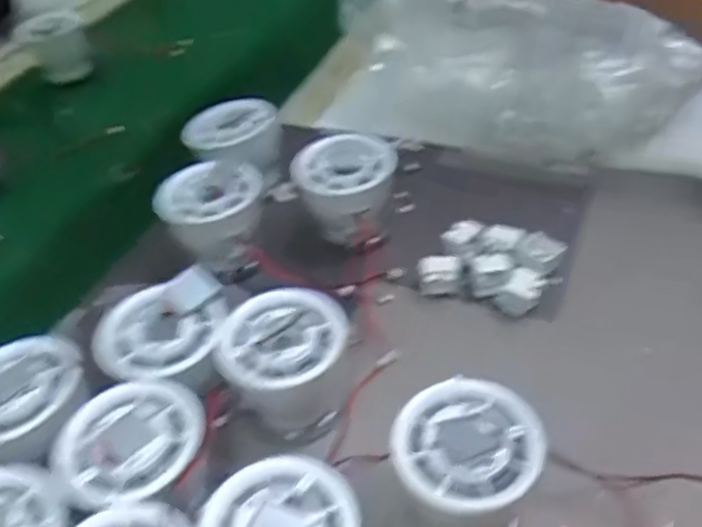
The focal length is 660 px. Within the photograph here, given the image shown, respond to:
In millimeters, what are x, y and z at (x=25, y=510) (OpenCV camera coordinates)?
(-128, 97, 260)

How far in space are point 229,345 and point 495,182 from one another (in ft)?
0.772

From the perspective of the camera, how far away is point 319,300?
327 millimetres

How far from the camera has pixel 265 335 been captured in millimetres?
314

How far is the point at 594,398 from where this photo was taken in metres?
0.499

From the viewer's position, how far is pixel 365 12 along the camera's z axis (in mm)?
529

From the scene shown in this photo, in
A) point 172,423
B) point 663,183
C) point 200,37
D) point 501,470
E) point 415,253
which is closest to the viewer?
point 501,470

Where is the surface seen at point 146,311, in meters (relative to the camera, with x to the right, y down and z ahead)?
(-0.101, 0.024, 0.329)

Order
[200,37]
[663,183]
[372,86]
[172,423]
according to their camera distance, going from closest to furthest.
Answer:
[172,423] → [663,183] → [372,86] → [200,37]

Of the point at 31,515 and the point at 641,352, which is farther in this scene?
the point at 641,352

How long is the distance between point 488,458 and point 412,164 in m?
0.263

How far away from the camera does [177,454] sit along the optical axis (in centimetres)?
27.4

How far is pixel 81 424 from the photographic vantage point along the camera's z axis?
28.7 centimetres

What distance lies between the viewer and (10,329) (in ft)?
1.532

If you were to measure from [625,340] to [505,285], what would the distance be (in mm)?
160

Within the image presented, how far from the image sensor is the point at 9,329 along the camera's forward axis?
0.467 meters

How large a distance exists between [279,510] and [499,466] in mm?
86

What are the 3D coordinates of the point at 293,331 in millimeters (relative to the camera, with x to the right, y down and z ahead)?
(-27, 32, 314)

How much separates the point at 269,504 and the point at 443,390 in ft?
0.281

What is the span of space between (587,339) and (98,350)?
336 millimetres

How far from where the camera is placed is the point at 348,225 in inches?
16.26

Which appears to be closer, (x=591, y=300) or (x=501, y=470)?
(x=501, y=470)

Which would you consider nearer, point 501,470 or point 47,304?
point 501,470
